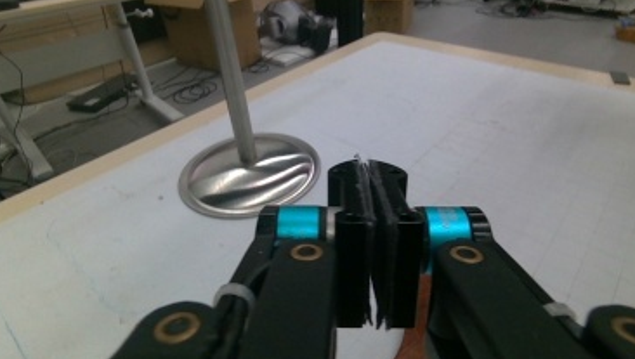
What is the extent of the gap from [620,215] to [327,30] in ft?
7.513

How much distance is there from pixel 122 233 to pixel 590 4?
11.573 feet

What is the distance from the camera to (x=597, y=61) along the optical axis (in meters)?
2.078

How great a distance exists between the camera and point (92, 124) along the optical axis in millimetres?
1935

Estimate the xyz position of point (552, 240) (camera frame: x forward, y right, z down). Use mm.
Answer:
(299, 191, 49)

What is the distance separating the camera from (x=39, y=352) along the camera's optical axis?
10.13 inches

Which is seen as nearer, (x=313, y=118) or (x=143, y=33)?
(x=313, y=118)

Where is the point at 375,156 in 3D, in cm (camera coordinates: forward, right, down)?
(41.0, 6.4, -2.5)

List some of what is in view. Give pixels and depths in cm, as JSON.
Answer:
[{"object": "spoon", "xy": [412, 351], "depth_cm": 23.6}]

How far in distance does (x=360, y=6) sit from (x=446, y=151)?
4.106ft

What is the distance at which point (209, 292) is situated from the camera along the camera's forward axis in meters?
0.285

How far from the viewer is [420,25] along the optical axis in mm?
2856

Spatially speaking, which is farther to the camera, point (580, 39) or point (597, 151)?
point (580, 39)

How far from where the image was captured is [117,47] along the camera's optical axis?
1808 mm

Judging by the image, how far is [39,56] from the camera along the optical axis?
1.643 meters

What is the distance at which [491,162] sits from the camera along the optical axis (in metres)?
0.387

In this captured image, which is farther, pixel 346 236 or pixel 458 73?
pixel 458 73

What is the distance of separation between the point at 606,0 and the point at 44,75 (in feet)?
12.055
